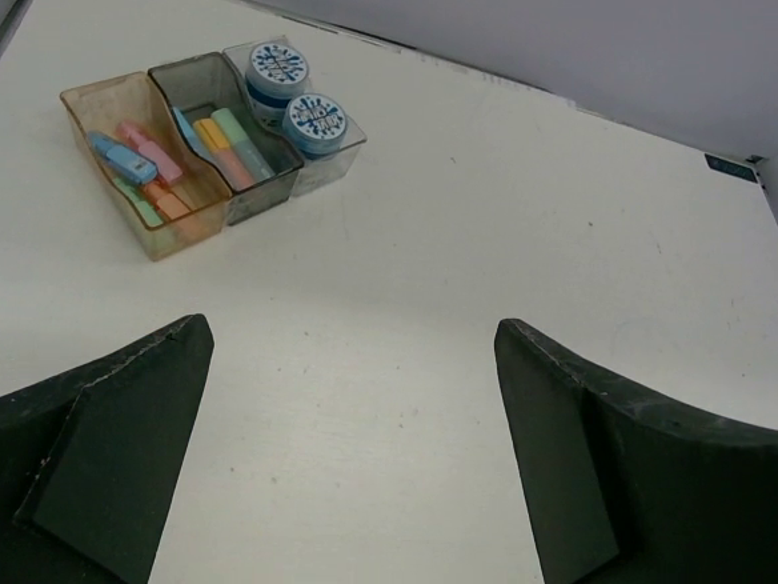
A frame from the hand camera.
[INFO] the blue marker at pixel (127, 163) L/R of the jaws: left
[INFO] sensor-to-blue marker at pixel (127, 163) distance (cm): 49
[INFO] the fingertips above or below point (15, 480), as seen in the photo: above
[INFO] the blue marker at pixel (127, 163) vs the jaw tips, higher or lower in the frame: higher
